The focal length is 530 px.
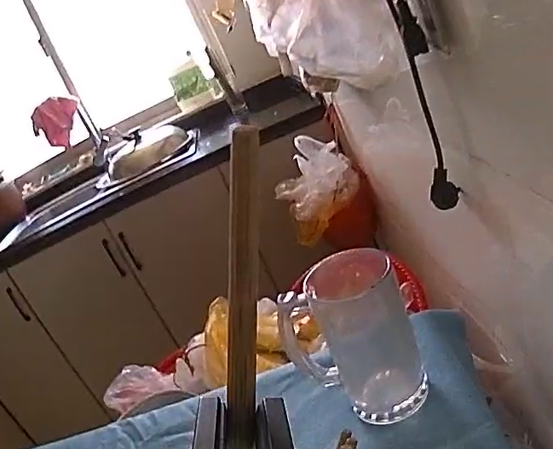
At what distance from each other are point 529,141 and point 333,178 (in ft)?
2.71

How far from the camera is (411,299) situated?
83.7 centimetres

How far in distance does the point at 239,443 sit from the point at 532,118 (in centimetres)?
37.8

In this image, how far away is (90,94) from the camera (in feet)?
6.30

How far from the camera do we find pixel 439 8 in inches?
17.92

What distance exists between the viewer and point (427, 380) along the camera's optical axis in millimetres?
478

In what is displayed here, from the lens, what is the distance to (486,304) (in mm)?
710

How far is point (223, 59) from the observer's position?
1818 millimetres

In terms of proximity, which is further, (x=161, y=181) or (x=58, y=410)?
(x=58, y=410)

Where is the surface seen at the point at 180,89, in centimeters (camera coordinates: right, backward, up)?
(-35.1, -189.0, 51.0)

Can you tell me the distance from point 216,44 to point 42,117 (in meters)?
0.66

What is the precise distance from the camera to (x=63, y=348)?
1.59 metres

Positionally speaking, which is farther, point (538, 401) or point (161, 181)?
point (161, 181)

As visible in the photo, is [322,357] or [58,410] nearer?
[322,357]

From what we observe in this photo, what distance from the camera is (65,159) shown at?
6.554 feet

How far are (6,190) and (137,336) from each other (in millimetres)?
770

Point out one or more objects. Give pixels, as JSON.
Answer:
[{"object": "chopstick", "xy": [239, 336]}, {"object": "glass mug", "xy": [365, 344]}]

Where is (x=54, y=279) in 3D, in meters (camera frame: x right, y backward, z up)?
(-0.678, -1.499, -0.160)
